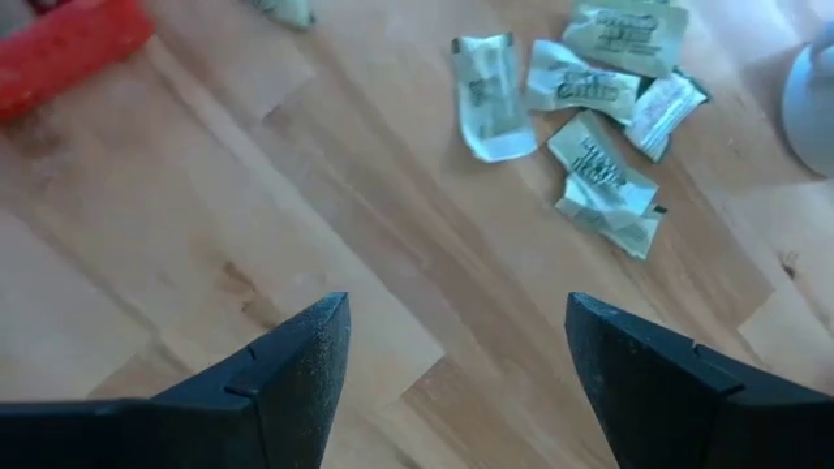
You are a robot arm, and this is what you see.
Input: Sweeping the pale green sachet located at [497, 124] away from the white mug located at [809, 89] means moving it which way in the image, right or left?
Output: left
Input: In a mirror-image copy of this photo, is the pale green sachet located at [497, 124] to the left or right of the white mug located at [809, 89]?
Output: right
